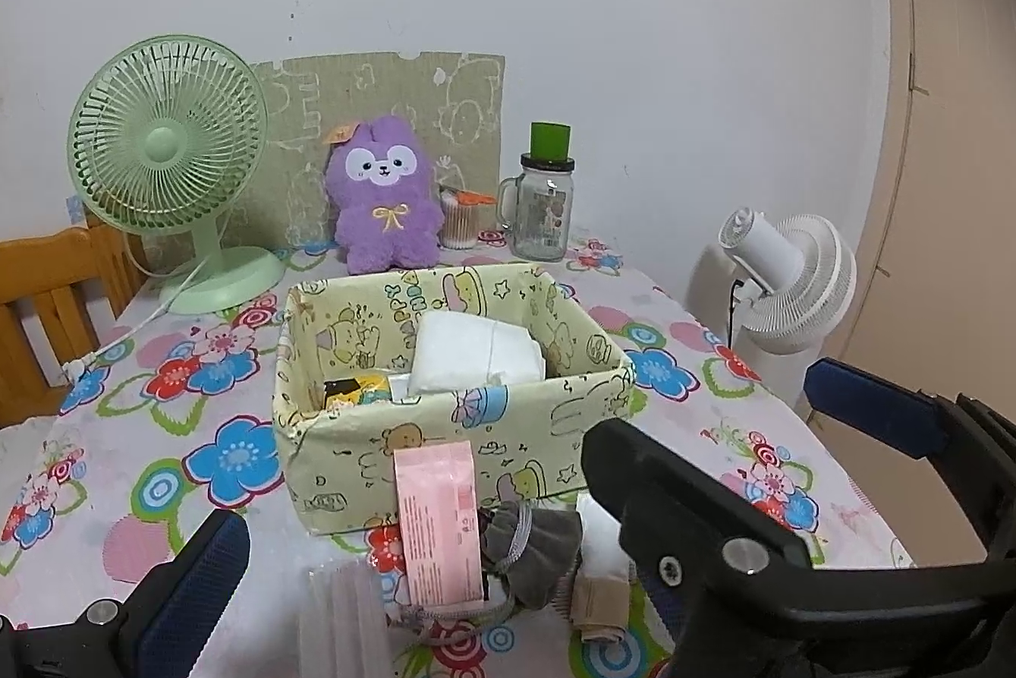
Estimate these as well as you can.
Scrolling through this picture from its upper end, which of the purple plush or the grey pouch do you come across first?
The purple plush

Compared with the spot now at the image centre, does the green desk fan slip out of the picture earlier or later when the camera turns right?
Earlier

Suppose the green desk fan stays put and the grey pouch gets nudged away from it. Seen from the camera, does the grey pouch slide right or left?
Right

A graduated filter darkens the photo progressively toward its bottom edge. Which of the green lid or the pink packet at <438, 518> gets darkened more?
The pink packet

